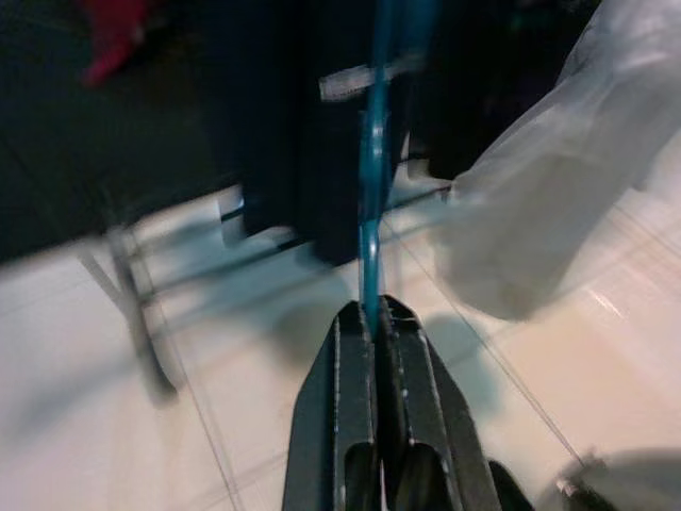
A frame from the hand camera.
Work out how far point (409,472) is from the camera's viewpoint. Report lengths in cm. I'd say 6.5 cm.
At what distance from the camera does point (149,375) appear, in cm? Estimated at 87.5 cm.
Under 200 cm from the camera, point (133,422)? Yes
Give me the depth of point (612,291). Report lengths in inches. It's about 38.5 in away.
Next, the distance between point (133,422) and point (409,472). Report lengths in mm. Roughly 908 mm.
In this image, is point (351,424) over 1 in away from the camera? Yes
